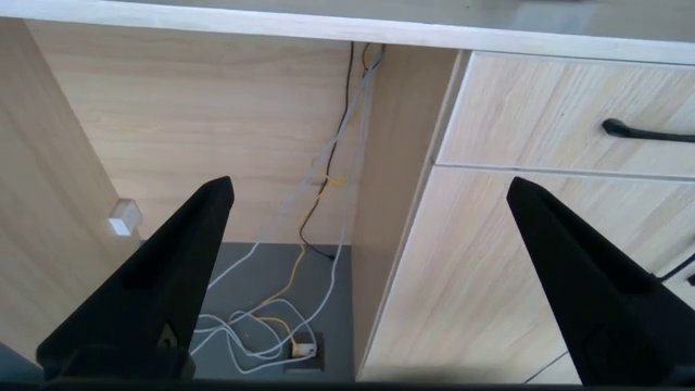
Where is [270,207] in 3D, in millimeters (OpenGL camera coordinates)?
(-246, 5, -1155)

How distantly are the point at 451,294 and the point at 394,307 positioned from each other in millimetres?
94

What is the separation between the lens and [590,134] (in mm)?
343

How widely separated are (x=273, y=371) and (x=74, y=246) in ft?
2.040

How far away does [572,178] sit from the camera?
1.266ft

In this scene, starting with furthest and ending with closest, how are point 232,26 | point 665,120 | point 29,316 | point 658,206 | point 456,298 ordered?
point 29,316 > point 456,298 > point 658,206 > point 665,120 > point 232,26

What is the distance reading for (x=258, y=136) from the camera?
0.963 meters

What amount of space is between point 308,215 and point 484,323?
67.8 cm

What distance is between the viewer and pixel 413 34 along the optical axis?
10.83 inches

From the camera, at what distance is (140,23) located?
0.887 feet

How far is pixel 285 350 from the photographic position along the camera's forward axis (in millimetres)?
1066

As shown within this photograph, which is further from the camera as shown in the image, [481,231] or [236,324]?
[236,324]

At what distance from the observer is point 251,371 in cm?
103.4

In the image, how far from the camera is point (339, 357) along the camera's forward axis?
41.91 inches

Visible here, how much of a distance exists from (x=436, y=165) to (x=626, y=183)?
0.209 metres

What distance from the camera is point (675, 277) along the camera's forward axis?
1.753 feet

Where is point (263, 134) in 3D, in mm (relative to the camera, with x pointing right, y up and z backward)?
(-225, 198, -957)

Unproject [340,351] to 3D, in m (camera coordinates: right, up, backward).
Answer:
(-0.025, -0.413, -1.075)

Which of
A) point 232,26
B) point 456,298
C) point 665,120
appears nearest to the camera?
point 232,26

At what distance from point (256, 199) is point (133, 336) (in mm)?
1088

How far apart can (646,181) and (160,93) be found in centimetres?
94.3

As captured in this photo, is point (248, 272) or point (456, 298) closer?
point (456, 298)

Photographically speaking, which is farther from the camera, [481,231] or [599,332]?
[481,231]
